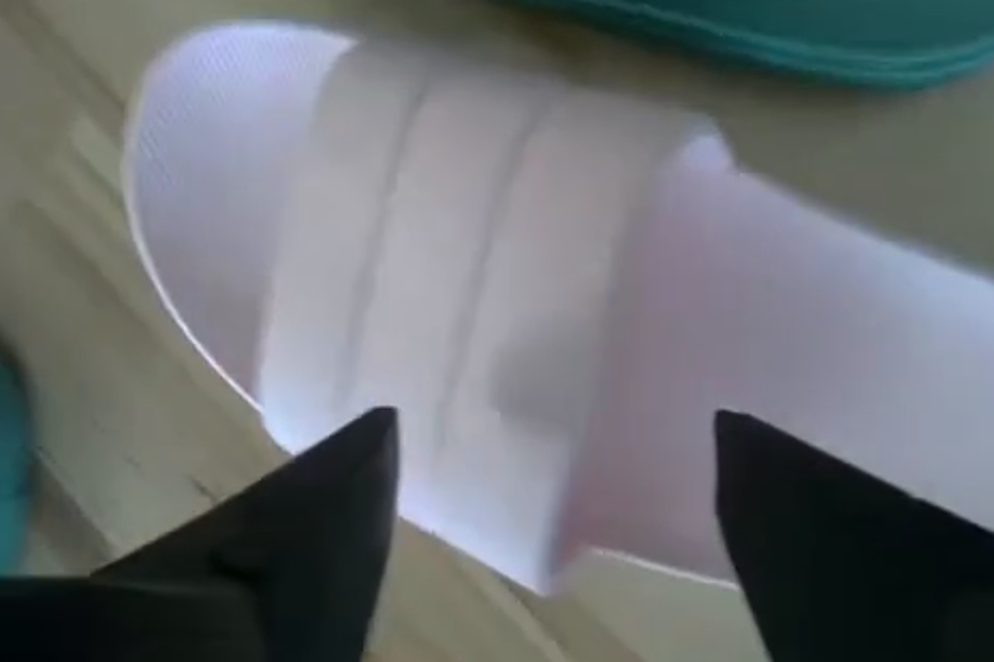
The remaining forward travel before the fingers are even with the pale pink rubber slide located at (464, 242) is 0.019 m.
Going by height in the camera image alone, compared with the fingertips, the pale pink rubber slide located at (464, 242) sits higher.
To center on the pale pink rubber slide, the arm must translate left.
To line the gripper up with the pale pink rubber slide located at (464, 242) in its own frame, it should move 0.017 m left and 0.028 m up.
